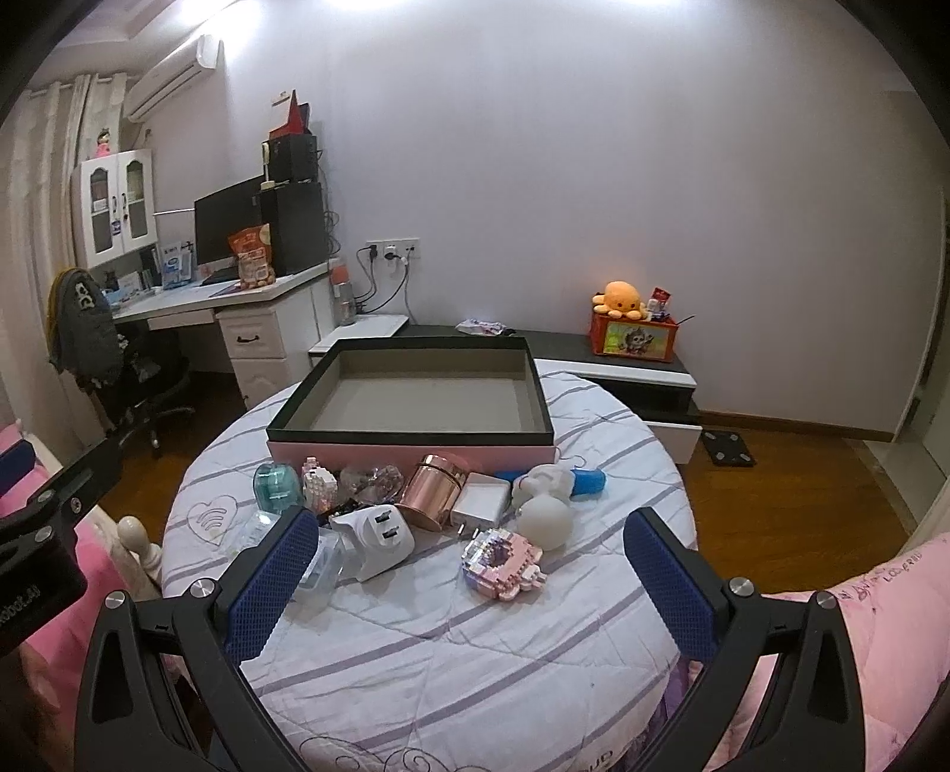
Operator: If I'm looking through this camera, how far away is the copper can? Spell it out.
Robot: eleven inches
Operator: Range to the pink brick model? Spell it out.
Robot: ten inches
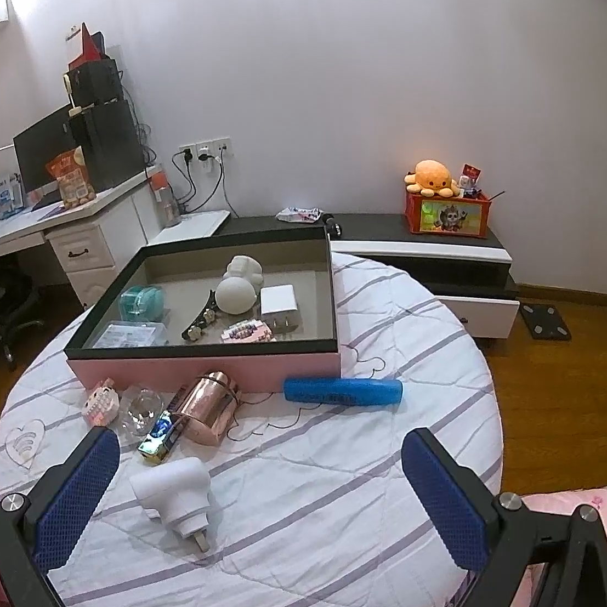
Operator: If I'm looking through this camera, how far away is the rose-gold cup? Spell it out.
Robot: ten inches
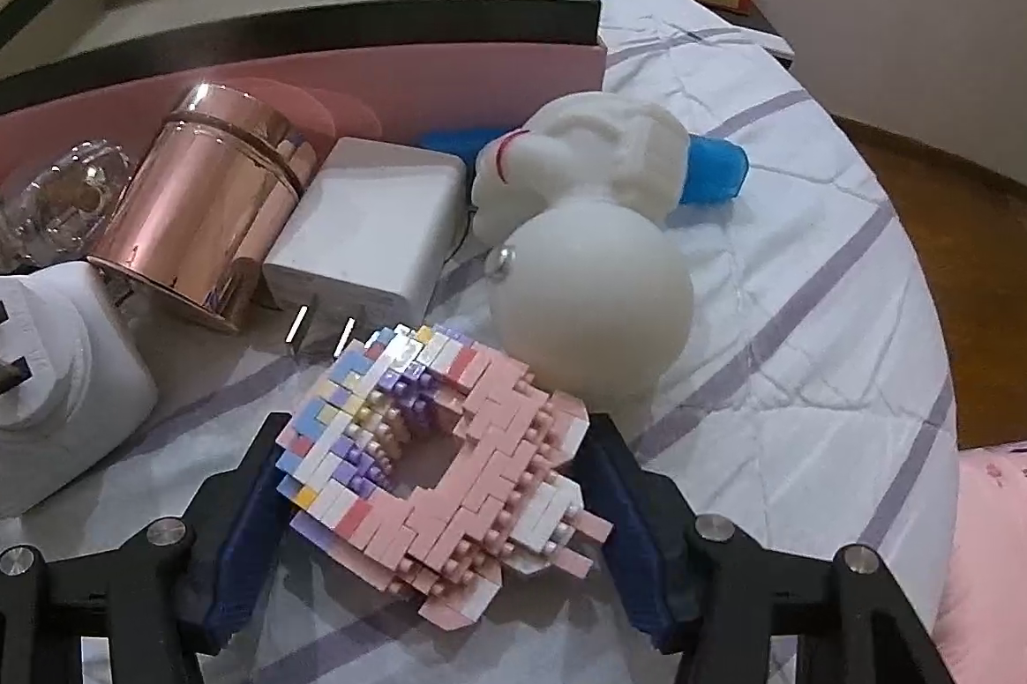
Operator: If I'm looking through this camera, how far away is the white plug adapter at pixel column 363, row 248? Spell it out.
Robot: five inches
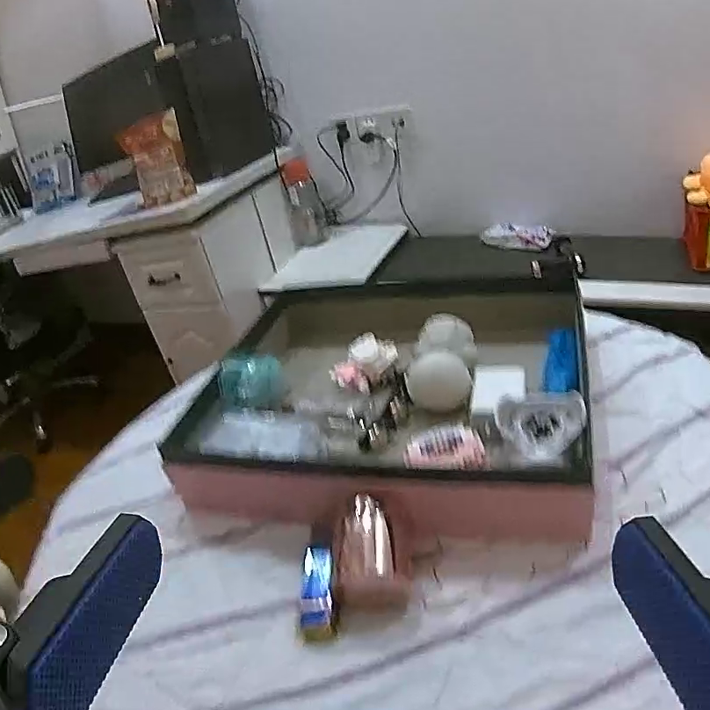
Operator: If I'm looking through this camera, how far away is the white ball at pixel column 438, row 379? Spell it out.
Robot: fifteen inches
